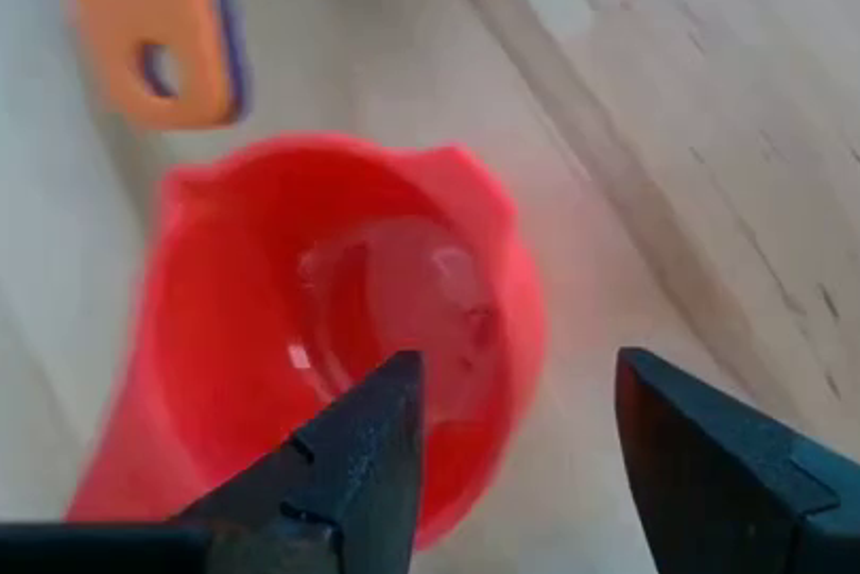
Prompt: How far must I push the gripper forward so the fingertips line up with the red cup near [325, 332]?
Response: 4.8 cm.

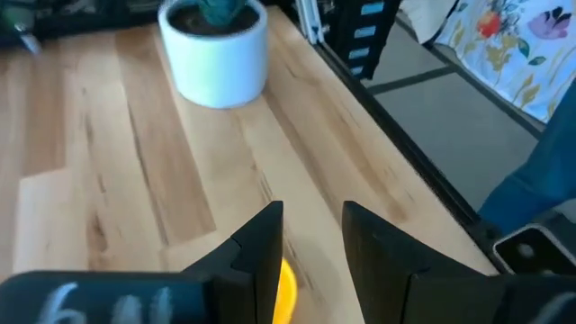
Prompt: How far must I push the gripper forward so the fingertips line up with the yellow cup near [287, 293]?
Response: 5.9 cm.

